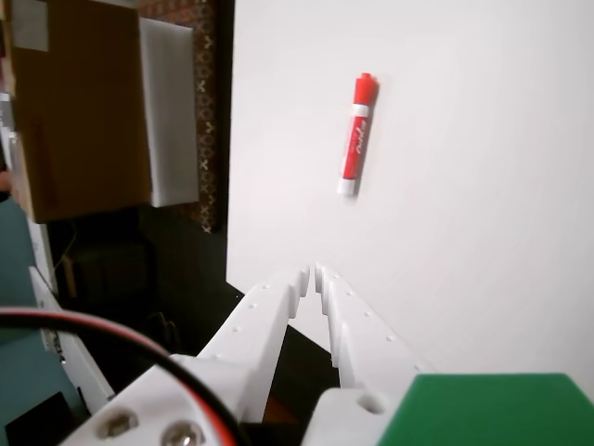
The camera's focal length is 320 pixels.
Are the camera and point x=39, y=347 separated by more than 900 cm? no
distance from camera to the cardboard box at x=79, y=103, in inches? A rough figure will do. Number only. 29
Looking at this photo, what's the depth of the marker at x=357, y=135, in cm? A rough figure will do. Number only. 33
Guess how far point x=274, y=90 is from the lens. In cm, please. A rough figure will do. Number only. 41
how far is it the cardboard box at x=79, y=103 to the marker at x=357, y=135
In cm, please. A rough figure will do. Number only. 73
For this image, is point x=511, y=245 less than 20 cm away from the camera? no
